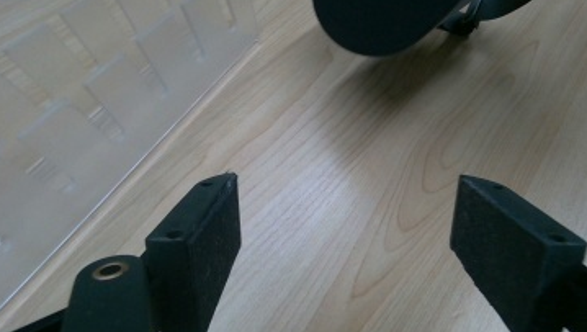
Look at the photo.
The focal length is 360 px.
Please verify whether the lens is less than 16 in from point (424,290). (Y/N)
Y
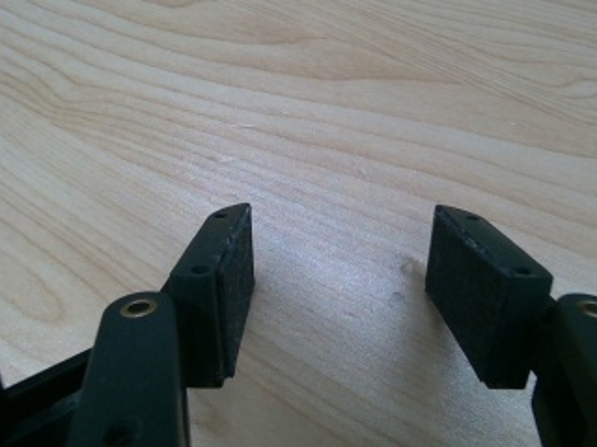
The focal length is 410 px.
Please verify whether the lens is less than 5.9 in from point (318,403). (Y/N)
Y
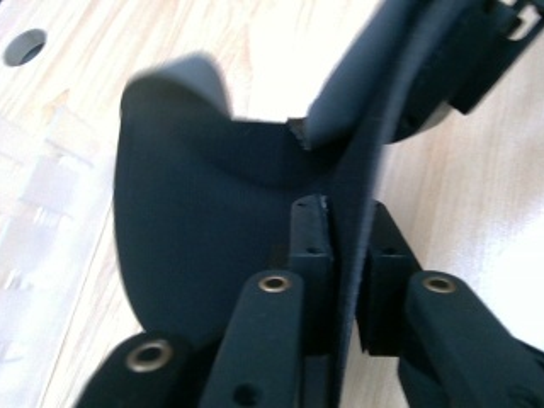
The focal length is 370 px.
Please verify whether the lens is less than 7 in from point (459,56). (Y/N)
Y
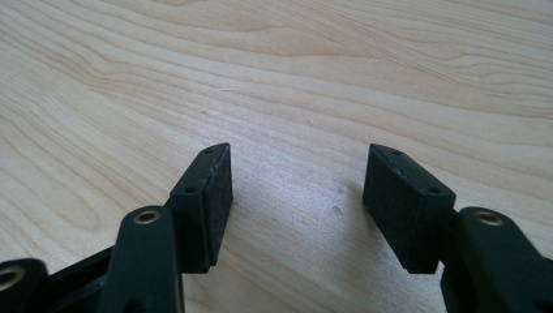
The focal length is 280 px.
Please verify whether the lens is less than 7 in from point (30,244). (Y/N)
Y
